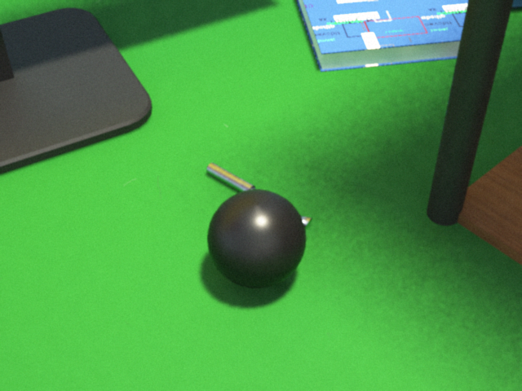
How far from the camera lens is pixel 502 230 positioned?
1.588 feet

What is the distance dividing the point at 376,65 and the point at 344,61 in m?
0.026

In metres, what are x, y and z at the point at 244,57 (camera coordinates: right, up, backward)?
(-0.013, 0.110, -0.629)

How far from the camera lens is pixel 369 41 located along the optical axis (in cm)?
61.2

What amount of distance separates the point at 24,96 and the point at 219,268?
233 millimetres

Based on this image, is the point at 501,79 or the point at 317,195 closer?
the point at 317,195

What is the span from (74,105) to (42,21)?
0.119 m

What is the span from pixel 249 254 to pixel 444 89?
250 mm

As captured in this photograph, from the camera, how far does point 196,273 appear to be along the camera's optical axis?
0.473 metres

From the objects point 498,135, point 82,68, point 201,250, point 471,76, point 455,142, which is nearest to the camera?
point 471,76

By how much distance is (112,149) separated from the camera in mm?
552

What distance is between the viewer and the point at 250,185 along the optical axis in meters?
0.514

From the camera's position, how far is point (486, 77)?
41.7 centimetres

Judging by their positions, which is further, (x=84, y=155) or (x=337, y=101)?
(x=337, y=101)

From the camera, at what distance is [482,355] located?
430 millimetres

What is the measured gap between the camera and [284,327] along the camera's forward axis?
1.457 ft

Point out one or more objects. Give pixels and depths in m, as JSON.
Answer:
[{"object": "ball", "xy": [256, 239], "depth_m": 0.425}]

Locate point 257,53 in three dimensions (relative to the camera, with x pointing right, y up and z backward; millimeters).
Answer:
(-3, 114, -632)
